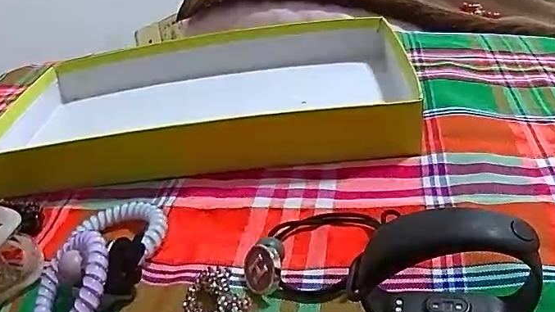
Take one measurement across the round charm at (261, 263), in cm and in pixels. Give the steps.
True size ≈ 2.3 cm
Edges: (259, 295), (264, 238)
Size in the image = √((264 − 259)² + (295 − 238)²) = 57 px
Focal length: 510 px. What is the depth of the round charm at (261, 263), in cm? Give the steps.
Distance from the camera = focal length × true size / size in the image = 510 × 2.3 / 57 = 20.6 cm
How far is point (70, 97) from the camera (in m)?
0.39
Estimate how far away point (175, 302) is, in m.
0.20
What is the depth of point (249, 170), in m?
0.27
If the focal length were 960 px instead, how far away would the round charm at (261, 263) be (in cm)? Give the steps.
Distance from the camera = focal length × true size / size in the image = 960 × 2.3 / 57 = 38.7 cm
